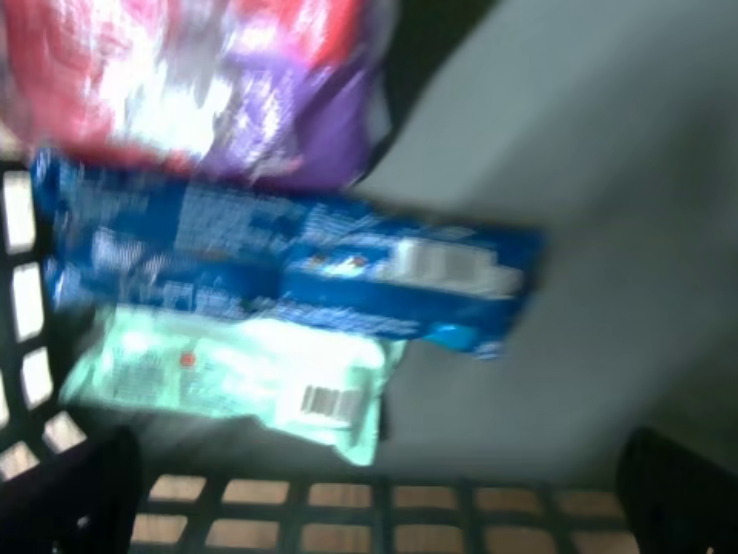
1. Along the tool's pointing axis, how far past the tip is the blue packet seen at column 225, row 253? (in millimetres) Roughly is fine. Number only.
94
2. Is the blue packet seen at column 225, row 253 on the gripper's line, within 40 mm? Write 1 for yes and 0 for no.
0
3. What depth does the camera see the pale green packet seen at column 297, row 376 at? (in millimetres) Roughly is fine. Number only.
201
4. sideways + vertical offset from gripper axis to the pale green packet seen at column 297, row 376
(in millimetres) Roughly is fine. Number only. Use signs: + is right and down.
-31, 52
